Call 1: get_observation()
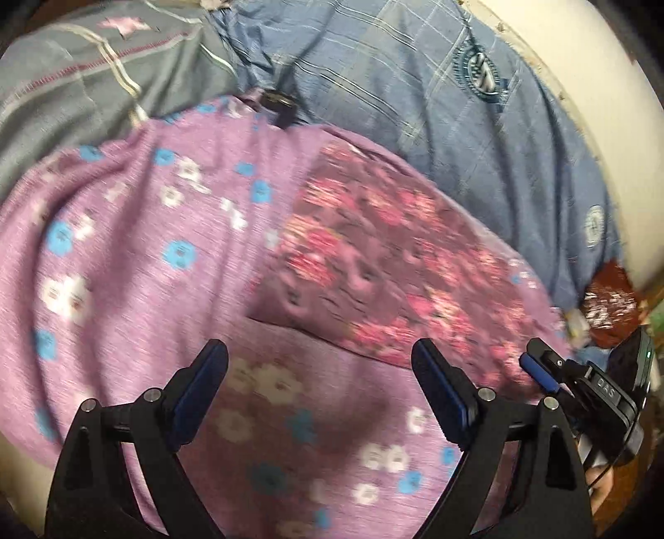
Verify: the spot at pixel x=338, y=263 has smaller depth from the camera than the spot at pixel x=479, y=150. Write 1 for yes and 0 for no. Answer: 1
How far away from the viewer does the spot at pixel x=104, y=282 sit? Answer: 10.6 centimetres
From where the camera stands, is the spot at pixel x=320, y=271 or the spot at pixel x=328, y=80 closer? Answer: the spot at pixel x=320, y=271
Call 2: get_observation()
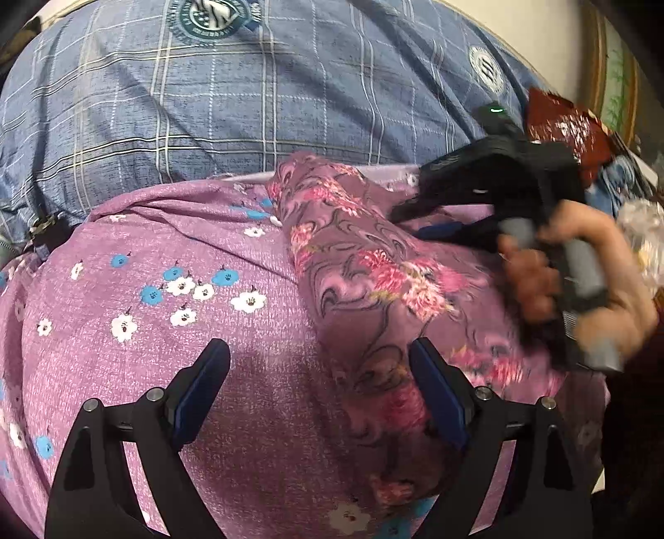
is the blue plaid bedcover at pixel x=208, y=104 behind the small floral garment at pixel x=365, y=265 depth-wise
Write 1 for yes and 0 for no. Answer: 1
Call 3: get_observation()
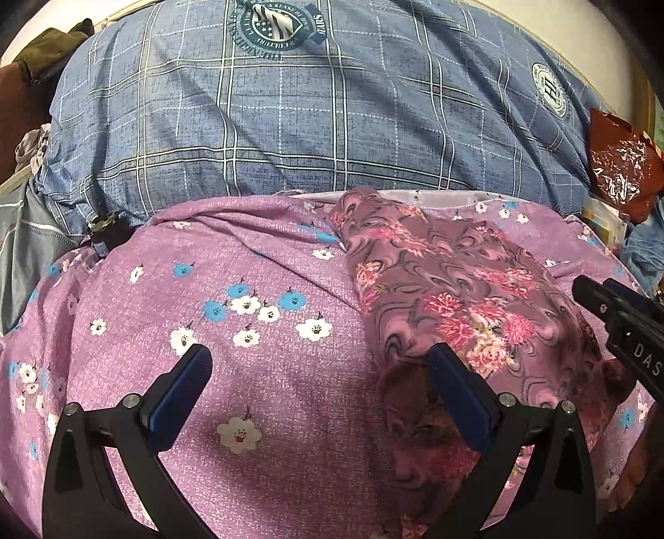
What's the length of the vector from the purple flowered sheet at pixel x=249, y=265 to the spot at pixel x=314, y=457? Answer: 17.9 centimetres
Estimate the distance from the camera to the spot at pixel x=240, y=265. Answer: 24.2 centimetres
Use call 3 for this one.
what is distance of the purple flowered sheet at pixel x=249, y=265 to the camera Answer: 24.1 centimetres
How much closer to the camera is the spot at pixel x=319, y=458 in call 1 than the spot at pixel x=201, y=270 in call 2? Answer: 9.2 centimetres
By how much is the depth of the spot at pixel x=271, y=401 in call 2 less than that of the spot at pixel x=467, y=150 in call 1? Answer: 25.5 centimetres
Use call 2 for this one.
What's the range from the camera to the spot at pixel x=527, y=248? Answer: 12.0 centimetres
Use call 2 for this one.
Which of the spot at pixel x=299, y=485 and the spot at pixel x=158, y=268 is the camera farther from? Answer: the spot at pixel x=158, y=268
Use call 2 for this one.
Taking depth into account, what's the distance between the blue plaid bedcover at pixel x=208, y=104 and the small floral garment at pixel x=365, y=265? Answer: 29.2 centimetres
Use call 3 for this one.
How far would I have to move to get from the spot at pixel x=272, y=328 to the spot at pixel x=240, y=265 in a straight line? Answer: 8.6 centimetres
